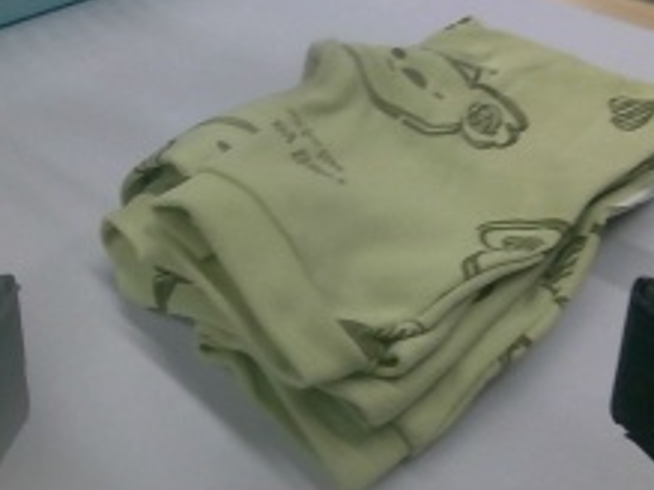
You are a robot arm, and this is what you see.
Not the pixel distance, the real one: how far is the surface at (312, 357) from the stacked folds @ (404, 258)?
(A) 4.9 centimetres (B) 2.8 centimetres (C) 0.9 centimetres (D) 1.5 centimetres
-> (A)
Camera-to-stacked folds @ (404, 258) range?
(A) 8.9 centimetres (B) 4.1 centimetres (C) 19.4 centimetres (D) 1.9 centimetres
-> (C)
Work out how much farther the surface at (309, 228) lies from the camera than the surface at (312, 357) does.
(A) 1.1 centimetres (B) 2.4 centimetres
-> (B)
Which one's further back, the surface at (79, 109) or the surface at (422, 10)?
(A) the surface at (422, 10) (B) the surface at (79, 109)
-> (A)
